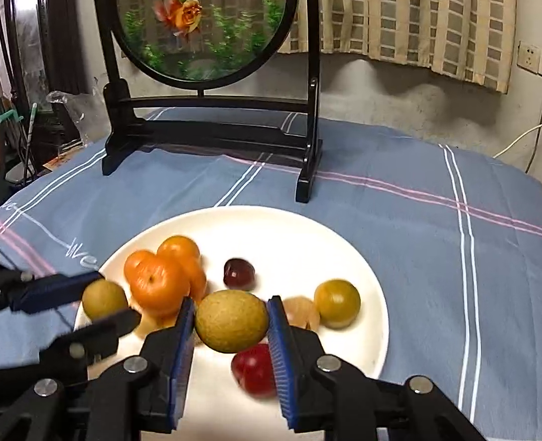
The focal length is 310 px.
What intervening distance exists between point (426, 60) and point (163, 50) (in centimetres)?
75.1

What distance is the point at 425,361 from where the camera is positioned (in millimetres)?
211

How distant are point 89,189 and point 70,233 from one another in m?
0.114

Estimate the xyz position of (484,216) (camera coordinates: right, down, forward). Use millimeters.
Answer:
(285, -7, 337)

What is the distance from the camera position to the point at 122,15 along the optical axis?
36.4 cm

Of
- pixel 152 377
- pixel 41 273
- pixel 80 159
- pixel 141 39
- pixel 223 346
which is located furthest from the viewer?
pixel 80 159

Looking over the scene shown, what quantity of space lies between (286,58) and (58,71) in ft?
3.618

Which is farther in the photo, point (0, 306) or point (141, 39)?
point (141, 39)

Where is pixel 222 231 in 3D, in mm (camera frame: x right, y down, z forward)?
(-51, 11, 320)

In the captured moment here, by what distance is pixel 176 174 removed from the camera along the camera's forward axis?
1.452 feet

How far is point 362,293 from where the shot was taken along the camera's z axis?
0.247 m

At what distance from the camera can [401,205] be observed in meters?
0.367

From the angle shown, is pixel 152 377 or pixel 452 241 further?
pixel 452 241

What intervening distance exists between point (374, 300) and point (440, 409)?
0.186m

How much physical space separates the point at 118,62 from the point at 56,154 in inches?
25.01

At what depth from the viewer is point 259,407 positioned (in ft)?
0.624

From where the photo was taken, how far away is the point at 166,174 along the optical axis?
443mm

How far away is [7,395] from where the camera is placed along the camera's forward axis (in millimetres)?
64

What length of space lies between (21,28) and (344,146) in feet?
5.835

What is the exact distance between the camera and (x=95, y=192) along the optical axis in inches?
16.69

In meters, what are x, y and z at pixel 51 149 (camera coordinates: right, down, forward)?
(-1.205, -0.407, 1.366)

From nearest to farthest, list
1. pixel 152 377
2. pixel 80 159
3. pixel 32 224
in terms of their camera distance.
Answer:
pixel 152 377 → pixel 32 224 → pixel 80 159

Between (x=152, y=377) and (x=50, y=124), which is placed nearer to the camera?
(x=152, y=377)
